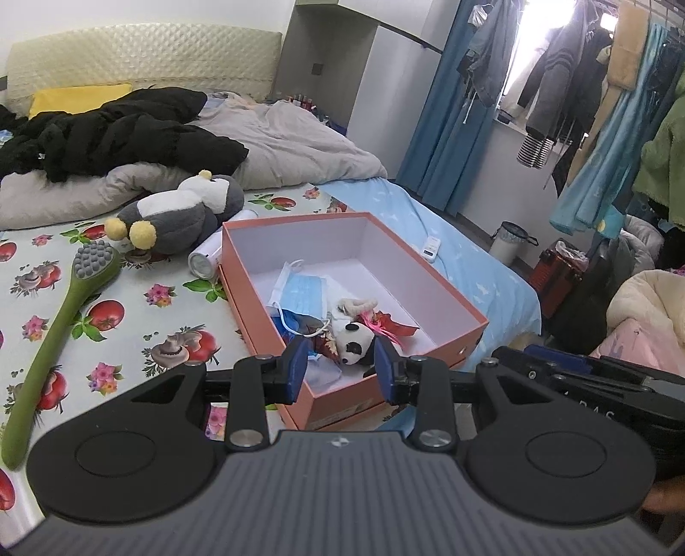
- Find the distance between the red-and-pink trinket at <391, 322> and the camera. Use centimeters.
- 54.7 cm
- i need the depth for the orange box at <445, 308>
Use centimeters.
- 52.4 cm
- Tell me the distance from the viewpoint to the white cylinder at <204, 260>. Use centimeters.
- 54.3 cm
- Distance of the blue face mask at <301, 292> from the lens, in centimeters?
- 55.5 cm
- Where along the depth axis is point <354, 96>, counting from the camera, in centimeters?
- 197.7 cm
- How do the fruit-print bed sheet at <142, 326> and the grey penguin plush at <180, 214> compare, which is closer to the camera?
- the fruit-print bed sheet
- Which of point <215, 221> and the panda plush at <353, 340> is at the front, depth-wise?
- the panda plush at <353, 340>
- Depth of point <230, 71> minus depth of point <191, 467>, in centimeters?
- 165.4 cm
